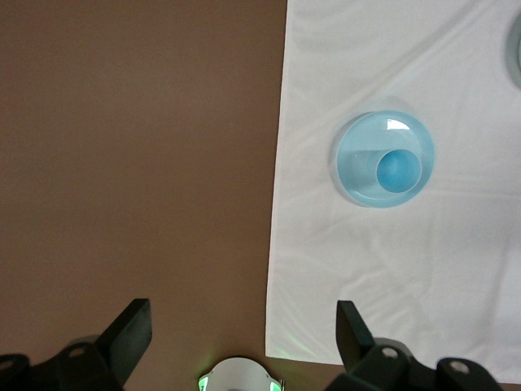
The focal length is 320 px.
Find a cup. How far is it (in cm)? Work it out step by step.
Pixel: (396, 169)
Endpoints: (377, 171), (421, 171)
Size in pixels = 421 - 377 = 44 px
True size ≈ 8.2 cm
Depth = focal length * true size / size in pixels = 320 * 8.2 / 44 = 59.6 cm
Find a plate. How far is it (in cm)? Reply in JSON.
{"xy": [398, 129], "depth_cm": 58.9}
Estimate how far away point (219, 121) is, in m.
0.598
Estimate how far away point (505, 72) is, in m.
0.564
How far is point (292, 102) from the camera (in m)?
0.586
